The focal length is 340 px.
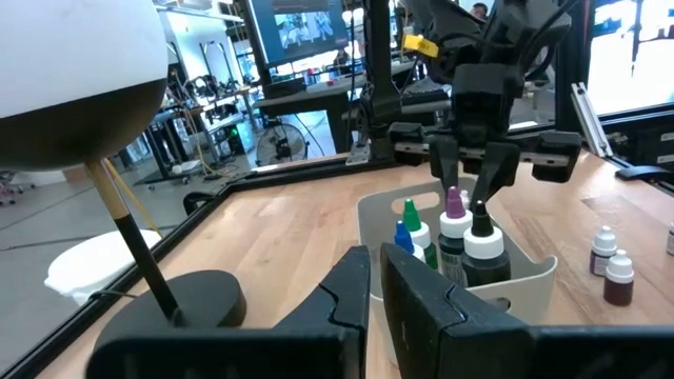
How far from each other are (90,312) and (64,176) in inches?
250.23

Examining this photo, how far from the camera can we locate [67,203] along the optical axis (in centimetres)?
447.2

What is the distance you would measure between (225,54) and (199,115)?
98.8 centimetres

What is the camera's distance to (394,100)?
68.7 cm

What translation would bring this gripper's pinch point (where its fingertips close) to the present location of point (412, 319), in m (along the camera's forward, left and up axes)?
(-0.034, -0.006, -0.009)

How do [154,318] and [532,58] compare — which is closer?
[532,58]

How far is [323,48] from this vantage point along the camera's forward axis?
138.5cm

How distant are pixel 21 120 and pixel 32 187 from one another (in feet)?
22.555

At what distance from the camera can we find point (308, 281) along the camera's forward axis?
415 millimetres

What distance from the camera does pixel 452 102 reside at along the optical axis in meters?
0.339

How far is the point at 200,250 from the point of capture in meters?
0.565

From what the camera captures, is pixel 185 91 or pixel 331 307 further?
pixel 185 91

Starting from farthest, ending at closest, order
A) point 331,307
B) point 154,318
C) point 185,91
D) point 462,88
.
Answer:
point 185,91, point 154,318, point 462,88, point 331,307

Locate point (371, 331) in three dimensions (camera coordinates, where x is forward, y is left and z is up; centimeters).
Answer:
(31.9, -2.9, -13.0)

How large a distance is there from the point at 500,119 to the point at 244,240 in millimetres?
417

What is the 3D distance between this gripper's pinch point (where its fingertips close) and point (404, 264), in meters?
0.023

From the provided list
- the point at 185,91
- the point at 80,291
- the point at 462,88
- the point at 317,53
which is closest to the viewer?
the point at 462,88

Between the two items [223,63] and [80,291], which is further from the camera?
[223,63]

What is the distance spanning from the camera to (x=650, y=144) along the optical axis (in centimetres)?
64.7

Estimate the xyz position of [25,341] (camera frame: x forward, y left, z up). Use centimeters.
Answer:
(188.8, 175.1, -82.8)

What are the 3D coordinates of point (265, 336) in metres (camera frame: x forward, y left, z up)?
(0.035, 0.008, -0.015)

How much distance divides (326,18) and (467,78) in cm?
125.7

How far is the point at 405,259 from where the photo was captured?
0.091 m

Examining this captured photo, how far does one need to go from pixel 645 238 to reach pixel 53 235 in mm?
4460

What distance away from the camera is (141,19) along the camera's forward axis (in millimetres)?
250

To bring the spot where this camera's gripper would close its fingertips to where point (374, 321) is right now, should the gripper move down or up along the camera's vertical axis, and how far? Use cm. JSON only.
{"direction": "down", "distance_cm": 10.5}

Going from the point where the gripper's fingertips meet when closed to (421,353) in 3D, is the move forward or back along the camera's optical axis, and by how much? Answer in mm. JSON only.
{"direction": "back", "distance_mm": 40}
